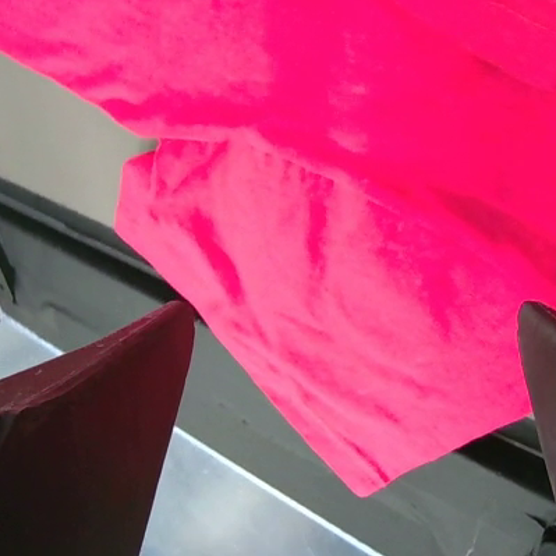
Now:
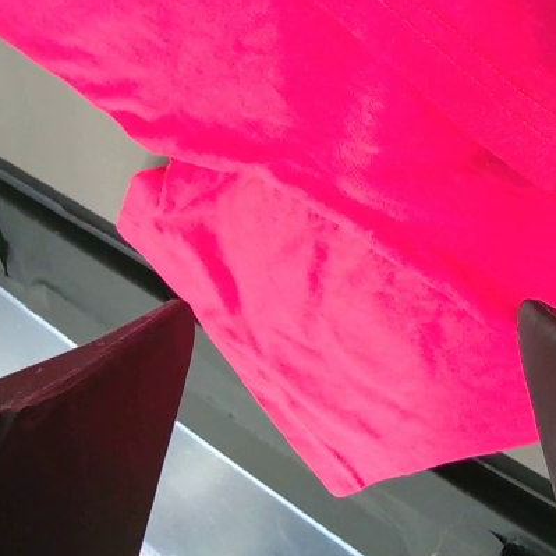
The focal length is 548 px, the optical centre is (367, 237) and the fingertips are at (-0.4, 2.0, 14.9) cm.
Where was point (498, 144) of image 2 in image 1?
[487, 45]
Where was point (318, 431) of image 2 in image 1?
[335, 424]
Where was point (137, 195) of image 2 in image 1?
[130, 184]
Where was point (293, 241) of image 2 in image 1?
[289, 210]
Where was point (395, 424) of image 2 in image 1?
[414, 403]
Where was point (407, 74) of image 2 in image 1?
out of view
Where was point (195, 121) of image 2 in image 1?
[181, 95]
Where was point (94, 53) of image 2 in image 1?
[78, 43]
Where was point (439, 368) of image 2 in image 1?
[453, 328]
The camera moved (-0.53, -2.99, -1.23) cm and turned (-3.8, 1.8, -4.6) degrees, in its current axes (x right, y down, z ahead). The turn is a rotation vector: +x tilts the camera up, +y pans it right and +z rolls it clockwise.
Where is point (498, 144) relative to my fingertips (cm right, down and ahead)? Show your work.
In image 1: (487, 45)
Lens distortion: small
With the camera's turn undone = (487, 45) rotated by (3.8, -1.8, 4.6) degrees = (489, 15)
Disparity in y = 15 - 144 = -129 px
Pixels from centre = 15 - 237 = -222 px
Depth = (focal length * move down - pixels from centre * move ahead) / disparity = (548 * (-2.99) - (-222) * (-1.23)) / (-129) = (-1638.52 - 273.06) / (-129) = -1911.58 / (-129) = 14.8 cm
Right of the camera = (x - centre x) * depth / focal length = (498 - 367) * 14.8 / 548 = 3.5 cm
Down from the camera = (y - centre y) * depth / focal length = (144 - 237) * 14.8 / 548 = -2.5 cm
Offset = (right, down, depth) - fingertips = (3.5, -2.5, 14.8) - (-0.4, 2.0, 14.9) = (3.9, -4.5, -0.1) cm
Between the fingers? no
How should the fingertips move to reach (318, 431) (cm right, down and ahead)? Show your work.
In image 1: (335, 424)
Lens distortion: small
With the camera's turn undone = (335, 424) rotated by (3.8, -1.8, 4.6) degrees = (305, 381)
Disparity in y = 381 - 431 = -50 px
Pixels from centre = 381 - 237 = 144 px
Depth = (focal length * move down - pixels from centre * move ahead) / disparity = (548 * (-2.99) - 144 * (-1.23)) / (-50) = (-1638.52 - (-177.12)) / (-50) = -1461.4 / (-50) = 29.2 cm
Right of the camera = (x - centre x) * depth / focal length = (318 - 367) * 29.2 / 548 = -2.6 cm
Down from the camera = (y - centre y) * depth / focal length = (431 - 237) * 29.2 / 548 = 10.3 cm
Offset = (right, down, depth) - fingertips = (-2.6, 10.3, 29.2) - (-0.4, 2.0, 14.9) = (-2.2, 8.3, 14.3) cm
Between the fingers? no
